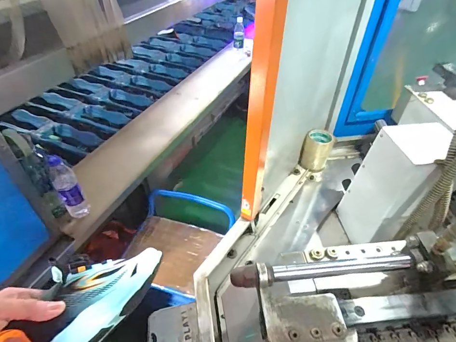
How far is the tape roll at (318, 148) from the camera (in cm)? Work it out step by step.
Edge pixels: (323, 129), (308, 170)
Physical size: about 15.1 cm
Size in pixels = sqrt((323 - 308)^2 + (170 - 129)^2) = 44 px
Focal length: about 290 px
Distance from the camera = focal length * physical size / size in pixels = 290 * 15.1 / 44 = 99.5 cm
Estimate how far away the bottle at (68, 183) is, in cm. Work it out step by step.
Edge pixels: (52, 155), (80, 218)
Physical size: about 20.3 cm
Size in pixels = sqrt((80 - 52)^2 + (218 - 155)^2) = 69 px
Distance from the camera = focal length * physical size / size in pixels = 290 * 20.3 / 69 = 85.3 cm
